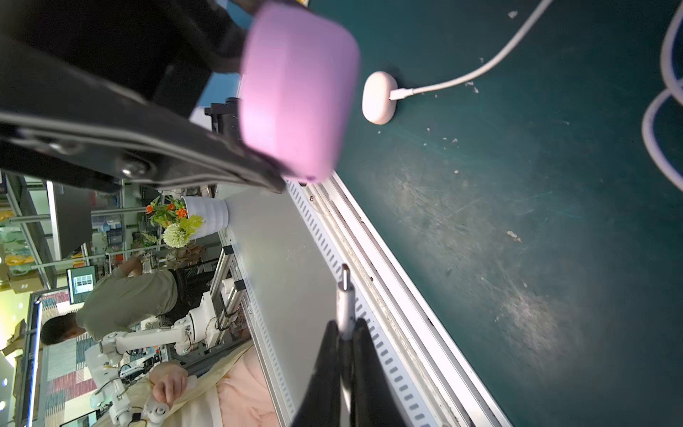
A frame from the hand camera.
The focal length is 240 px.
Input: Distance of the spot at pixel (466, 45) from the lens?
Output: 9.8 in
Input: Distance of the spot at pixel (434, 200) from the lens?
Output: 11.1 in
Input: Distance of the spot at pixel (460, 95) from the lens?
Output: 10.0 in
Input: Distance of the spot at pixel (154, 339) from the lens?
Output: 32.7 in
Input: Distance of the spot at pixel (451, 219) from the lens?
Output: 10.6 in
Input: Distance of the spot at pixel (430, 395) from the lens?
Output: 11.8 in
